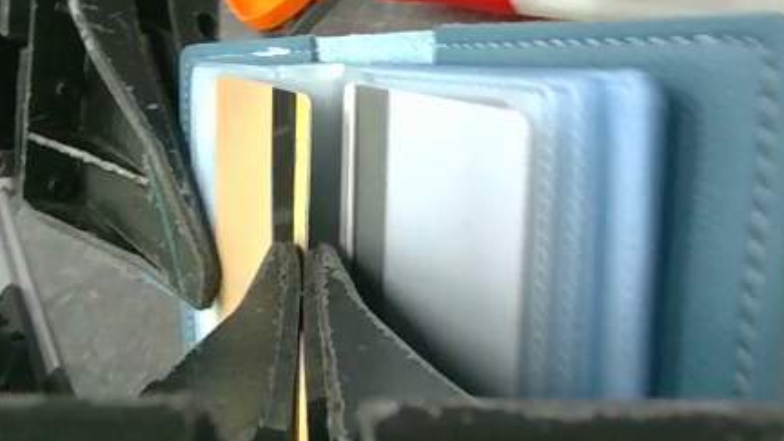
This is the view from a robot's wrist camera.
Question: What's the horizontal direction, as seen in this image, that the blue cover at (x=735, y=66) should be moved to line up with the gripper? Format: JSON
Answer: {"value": "left"}

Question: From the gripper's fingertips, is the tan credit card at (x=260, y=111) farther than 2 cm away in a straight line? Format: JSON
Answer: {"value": true}

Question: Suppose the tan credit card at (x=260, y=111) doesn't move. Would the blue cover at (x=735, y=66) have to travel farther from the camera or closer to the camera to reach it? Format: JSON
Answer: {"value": "farther"}

